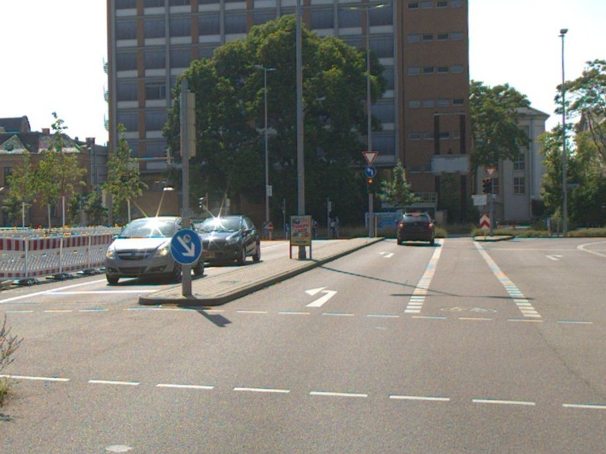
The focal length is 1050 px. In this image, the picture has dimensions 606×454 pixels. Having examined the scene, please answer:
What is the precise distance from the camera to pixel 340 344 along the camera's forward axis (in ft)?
41.3

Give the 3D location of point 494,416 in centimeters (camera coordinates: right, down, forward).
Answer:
(147, 139, 834)

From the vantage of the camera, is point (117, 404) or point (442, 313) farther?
point (442, 313)

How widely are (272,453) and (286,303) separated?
442 inches

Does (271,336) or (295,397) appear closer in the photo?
(295,397)

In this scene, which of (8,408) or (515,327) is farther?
(515,327)

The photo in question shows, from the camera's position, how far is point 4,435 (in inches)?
282

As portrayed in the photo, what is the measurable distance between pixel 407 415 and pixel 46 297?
43.1 feet

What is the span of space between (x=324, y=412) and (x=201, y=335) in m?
5.38

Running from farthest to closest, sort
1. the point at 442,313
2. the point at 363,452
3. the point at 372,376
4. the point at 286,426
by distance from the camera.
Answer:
the point at 442,313
the point at 372,376
the point at 286,426
the point at 363,452

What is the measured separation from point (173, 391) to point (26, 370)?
6.17 ft

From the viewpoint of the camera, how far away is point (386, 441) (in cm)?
734

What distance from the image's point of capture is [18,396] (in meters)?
8.67

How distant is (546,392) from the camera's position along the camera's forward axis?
31.5 ft

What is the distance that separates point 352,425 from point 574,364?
4208 millimetres

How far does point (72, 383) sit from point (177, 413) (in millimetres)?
1674

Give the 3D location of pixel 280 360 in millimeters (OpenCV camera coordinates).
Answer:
(-245, 1353, 11213)

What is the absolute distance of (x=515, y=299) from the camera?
19.1 metres

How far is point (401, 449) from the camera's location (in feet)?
23.5

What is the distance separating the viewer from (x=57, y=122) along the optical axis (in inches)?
1768

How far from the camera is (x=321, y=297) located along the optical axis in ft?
63.8

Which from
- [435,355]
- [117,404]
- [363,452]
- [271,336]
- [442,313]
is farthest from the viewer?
[442,313]

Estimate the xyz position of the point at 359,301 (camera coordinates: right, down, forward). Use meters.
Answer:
(0.98, 1.25, 18.71)
